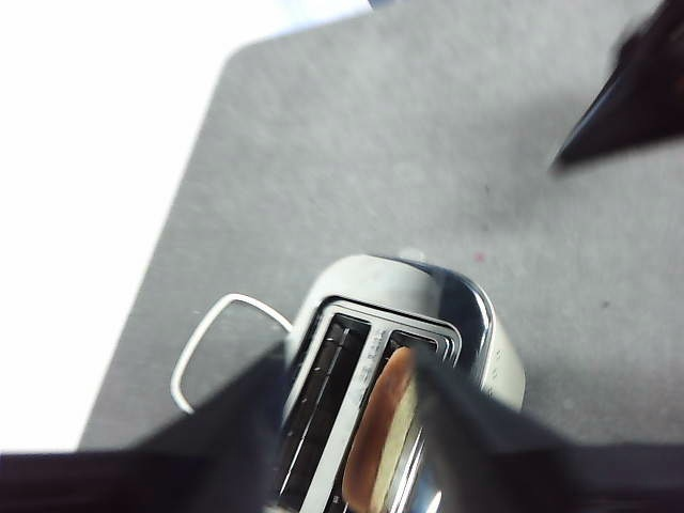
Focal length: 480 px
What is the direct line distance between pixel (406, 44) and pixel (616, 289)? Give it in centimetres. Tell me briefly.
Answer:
Measured point to point, pixel (406, 44) and pixel (616, 289) are 49.8 centimetres apart.
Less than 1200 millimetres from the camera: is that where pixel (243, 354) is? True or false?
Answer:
True.
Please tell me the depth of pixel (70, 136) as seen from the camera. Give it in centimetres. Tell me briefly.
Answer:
The camera is separated from pixel (70, 136) by 68.9 centimetres.
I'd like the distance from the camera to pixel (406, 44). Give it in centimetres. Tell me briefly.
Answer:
Seen from the camera, pixel (406, 44) lies at a depth of 76.6 centimetres.
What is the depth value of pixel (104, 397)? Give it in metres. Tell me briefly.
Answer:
The distance from the camera to pixel (104, 397) is 0.700 metres.
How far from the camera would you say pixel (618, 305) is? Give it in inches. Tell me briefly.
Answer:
Along the camera's viewing axis, pixel (618, 305) is 18.4 inches out.
